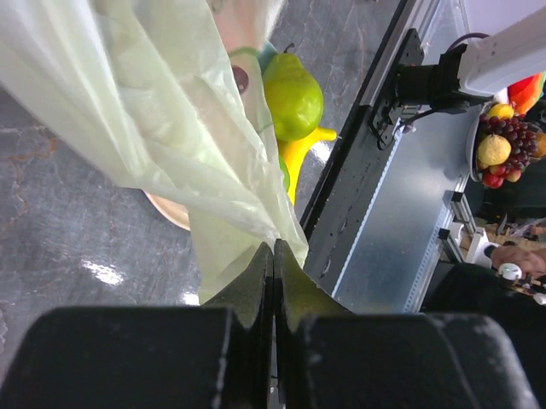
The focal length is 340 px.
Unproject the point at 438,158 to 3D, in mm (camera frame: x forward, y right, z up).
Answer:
(783, 379, 112)

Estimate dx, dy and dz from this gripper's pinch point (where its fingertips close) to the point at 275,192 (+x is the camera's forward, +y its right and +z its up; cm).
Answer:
(0.4, 0.0, 2.4)

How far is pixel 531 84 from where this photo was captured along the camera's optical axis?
2.973 feet

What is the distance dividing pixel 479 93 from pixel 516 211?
2.869m

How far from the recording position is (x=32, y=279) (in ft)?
0.815

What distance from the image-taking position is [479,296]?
2.976 ft

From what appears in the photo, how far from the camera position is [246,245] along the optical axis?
151 mm

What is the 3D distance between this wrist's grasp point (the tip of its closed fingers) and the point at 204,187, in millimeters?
42

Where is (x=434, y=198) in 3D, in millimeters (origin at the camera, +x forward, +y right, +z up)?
(818, 385, 18)

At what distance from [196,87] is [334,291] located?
18.46 inches

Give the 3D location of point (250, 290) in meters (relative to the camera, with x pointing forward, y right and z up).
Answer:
(0.091, -0.007, -0.023)

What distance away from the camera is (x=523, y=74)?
1.251ft

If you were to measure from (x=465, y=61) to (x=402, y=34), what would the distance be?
16.1cm

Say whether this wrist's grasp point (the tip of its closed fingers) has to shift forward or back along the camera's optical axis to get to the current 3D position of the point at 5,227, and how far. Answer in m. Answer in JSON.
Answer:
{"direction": "forward", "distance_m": 0.082}

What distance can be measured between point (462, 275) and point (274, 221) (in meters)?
1.012

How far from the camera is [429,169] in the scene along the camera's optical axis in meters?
0.754

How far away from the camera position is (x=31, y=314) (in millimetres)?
253

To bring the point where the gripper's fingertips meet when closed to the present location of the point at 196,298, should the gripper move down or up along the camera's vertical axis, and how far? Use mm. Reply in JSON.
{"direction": "down", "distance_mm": 82}

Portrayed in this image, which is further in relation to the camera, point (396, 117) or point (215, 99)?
point (396, 117)

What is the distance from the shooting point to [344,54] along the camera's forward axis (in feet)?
1.515

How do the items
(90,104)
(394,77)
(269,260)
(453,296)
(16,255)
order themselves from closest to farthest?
(269,260) < (90,104) < (16,255) < (394,77) < (453,296)

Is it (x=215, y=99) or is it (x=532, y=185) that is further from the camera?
(x=532, y=185)

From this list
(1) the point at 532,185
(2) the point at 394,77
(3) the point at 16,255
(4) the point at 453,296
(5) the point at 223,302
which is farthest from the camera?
(1) the point at 532,185

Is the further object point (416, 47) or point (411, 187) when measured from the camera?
point (411, 187)

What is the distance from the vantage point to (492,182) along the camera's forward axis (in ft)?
3.033

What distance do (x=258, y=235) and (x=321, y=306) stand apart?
70mm

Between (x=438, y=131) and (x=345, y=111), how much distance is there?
0.371 meters
